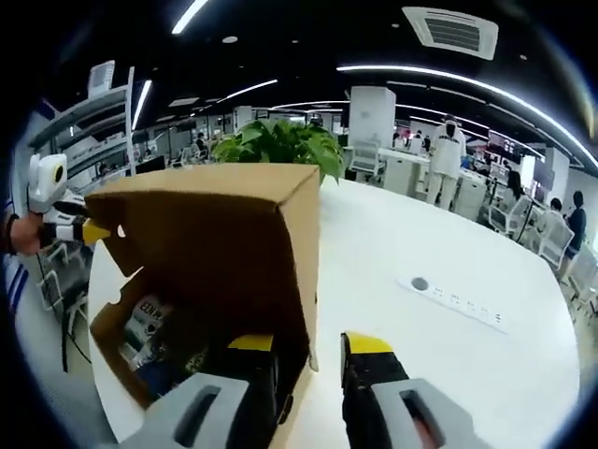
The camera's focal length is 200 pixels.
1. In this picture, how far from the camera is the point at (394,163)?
The camera is separated from the point at (394,163) by 2.61 meters.
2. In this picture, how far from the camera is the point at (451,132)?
The camera is separated from the point at (451,132) by 1.61 meters.
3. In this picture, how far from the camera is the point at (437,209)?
The camera is separated from the point at (437,209) by 0.74 meters.
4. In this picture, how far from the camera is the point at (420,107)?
The camera is separated from the point at (420,107) by 4.14 meters.
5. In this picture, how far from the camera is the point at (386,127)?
The camera is separated from the point at (386,127) by 4.34 meters.
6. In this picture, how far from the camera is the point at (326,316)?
The camera is separated from the point at (326,316) by 0.30 meters.
